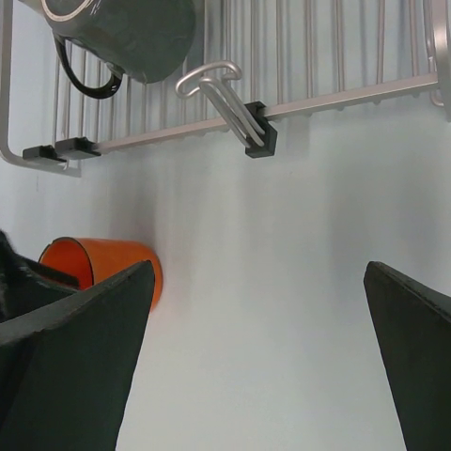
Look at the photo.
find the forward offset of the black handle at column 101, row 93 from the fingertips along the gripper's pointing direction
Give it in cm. 23.0 cm
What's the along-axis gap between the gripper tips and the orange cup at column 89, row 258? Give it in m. 0.096 m
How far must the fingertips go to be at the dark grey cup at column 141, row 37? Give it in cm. 23.1 cm
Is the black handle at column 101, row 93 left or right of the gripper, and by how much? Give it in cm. left 14.8 cm
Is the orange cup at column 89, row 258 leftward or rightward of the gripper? left
